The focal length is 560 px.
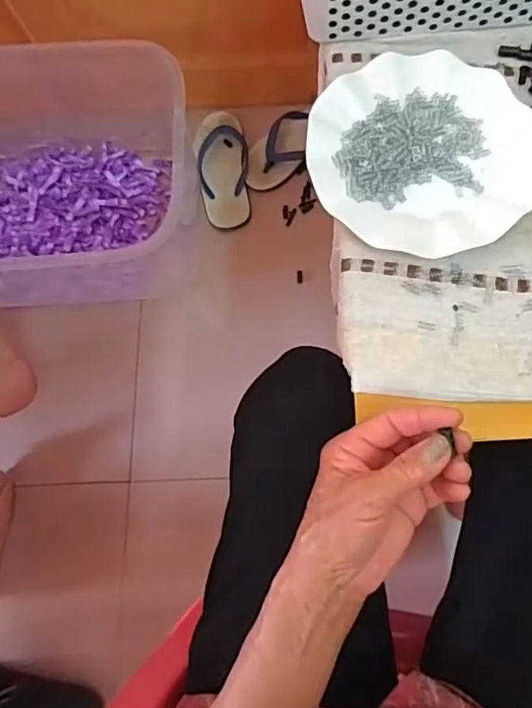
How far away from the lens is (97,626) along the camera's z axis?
2.956 ft

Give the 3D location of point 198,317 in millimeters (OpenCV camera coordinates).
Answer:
(-114, -69, 990)

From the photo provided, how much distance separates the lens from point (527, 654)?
1.365 ft

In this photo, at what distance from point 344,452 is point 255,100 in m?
0.813

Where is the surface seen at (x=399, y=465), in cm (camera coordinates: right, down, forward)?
(8.3, 6.7, 34.4)

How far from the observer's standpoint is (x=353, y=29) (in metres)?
0.461

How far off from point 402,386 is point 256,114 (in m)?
0.763

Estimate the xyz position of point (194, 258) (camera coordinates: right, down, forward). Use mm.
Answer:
(-121, -172, 982)

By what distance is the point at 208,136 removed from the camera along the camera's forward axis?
1000 mm

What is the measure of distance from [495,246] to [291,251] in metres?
0.597

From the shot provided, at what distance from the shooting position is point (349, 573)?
346mm

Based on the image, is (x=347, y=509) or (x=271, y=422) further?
(x=271, y=422)

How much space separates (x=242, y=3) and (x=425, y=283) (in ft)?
1.972

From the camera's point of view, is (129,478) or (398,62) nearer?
(398,62)

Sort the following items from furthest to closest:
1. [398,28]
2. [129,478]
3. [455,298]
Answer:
[129,478] → [398,28] → [455,298]

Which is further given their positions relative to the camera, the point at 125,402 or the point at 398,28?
the point at 125,402

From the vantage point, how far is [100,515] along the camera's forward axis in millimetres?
922

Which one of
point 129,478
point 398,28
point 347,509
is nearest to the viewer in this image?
point 347,509

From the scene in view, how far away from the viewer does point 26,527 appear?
0.923 metres

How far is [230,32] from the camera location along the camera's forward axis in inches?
32.87

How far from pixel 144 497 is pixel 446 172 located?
27.39 inches

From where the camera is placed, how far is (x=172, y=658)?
0.526 metres

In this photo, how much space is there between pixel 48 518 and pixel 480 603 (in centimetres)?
71.2
